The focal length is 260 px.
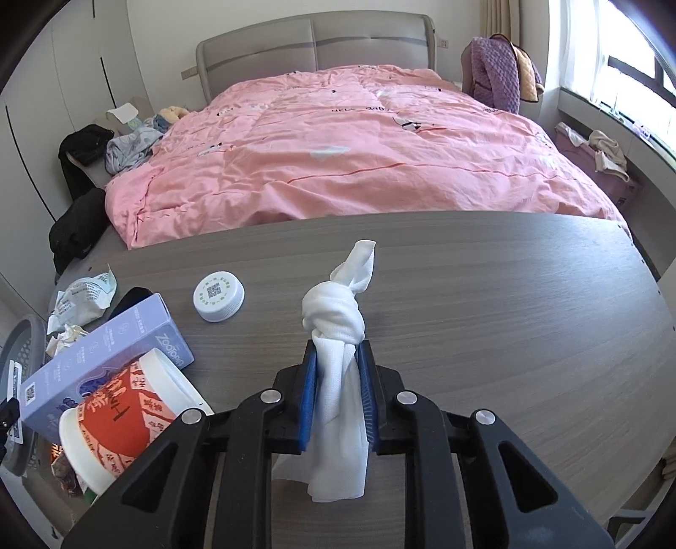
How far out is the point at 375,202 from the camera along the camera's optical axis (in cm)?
39.8

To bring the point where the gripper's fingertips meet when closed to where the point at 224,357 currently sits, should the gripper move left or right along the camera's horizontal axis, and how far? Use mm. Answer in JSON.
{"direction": "left", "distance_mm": 76}

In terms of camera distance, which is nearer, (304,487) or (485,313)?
(304,487)

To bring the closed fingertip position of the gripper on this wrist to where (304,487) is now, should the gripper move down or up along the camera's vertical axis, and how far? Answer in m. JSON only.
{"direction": "down", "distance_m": 0.070}

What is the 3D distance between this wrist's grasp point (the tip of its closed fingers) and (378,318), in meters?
0.045

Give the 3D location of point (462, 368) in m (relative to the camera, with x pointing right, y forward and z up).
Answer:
(0.074, 0.137, -0.051)

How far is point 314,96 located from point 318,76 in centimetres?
71.2

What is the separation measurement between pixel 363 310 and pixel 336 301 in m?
0.050

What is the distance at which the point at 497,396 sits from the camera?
0.401 feet

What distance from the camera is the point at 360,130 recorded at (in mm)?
567

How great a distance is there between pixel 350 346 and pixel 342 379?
0.016 m

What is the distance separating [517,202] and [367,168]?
0.284 meters

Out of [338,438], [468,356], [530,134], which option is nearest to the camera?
[338,438]

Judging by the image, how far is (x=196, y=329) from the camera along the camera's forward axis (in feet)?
0.552

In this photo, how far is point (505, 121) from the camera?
65.8cm

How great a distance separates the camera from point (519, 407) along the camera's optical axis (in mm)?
115

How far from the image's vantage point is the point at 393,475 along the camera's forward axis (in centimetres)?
10.4

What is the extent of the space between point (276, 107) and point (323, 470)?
46.00 inches

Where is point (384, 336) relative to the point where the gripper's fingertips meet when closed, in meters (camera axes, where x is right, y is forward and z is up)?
(0.027, 0.027, 0.003)

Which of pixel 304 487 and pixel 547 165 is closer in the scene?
pixel 304 487

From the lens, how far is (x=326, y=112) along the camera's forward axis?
71.1cm

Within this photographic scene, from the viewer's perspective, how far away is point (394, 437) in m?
0.061

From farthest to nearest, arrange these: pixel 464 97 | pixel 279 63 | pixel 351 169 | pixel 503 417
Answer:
1. pixel 279 63
2. pixel 464 97
3. pixel 351 169
4. pixel 503 417

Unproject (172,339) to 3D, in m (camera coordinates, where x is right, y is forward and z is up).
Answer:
(-0.099, 0.129, -0.034)

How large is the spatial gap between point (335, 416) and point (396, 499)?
63mm

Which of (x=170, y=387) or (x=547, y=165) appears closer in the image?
(x=170, y=387)

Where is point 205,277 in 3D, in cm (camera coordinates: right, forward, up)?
(-11.2, 19.8, 0.4)
